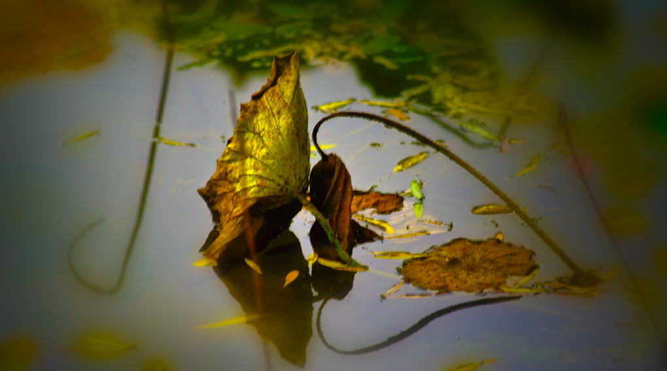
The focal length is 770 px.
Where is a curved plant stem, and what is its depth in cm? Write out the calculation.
Pixel: (459, 161)
Edge pixels: (333, 113), (599, 279)
Span in the image = sqrt((599 - 333)**2 + (279 - 113)**2) = 314 px
Real span ~ 34.6 cm
Distance from the camera = focal length * real span / span in the image = 770 * 34.6 / 314 = 84.8 cm
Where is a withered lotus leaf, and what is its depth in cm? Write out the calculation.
Pixel: (262, 165)
Edge pixels: (230, 259), (296, 55)
Span in the image = sqrt((296 - 230)**2 + (259 - 55)**2) = 214 px
Real span ~ 26.0 cm
Distance from the camera = focal length * real span / span in the image = 770 * 26.0 / 214 = 93.6 cm
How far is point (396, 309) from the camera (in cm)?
88.9
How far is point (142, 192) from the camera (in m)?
1.088
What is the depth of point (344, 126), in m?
1.228
